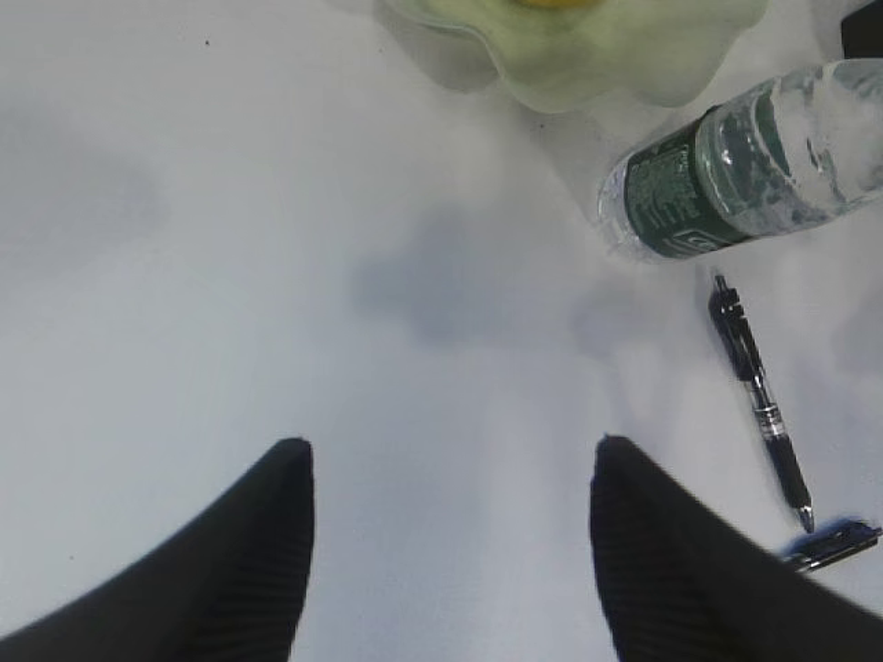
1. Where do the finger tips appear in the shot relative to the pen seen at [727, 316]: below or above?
below
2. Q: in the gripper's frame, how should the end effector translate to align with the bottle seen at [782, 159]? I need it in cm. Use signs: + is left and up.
-12.1, +3.4
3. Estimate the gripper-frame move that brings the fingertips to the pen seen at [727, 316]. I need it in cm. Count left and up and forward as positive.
-14.9, -6.2, +23.9
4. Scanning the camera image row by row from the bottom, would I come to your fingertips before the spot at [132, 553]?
no
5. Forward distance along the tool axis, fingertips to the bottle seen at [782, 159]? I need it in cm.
15.3
